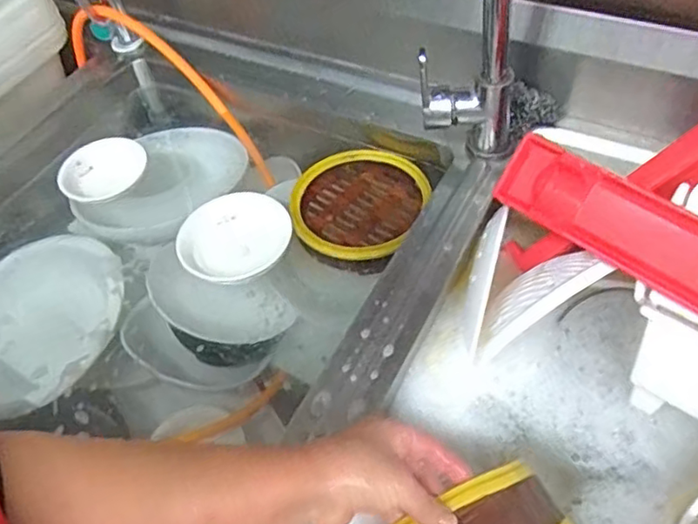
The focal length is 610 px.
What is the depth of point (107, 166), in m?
0.789
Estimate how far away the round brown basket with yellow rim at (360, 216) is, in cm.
72.7
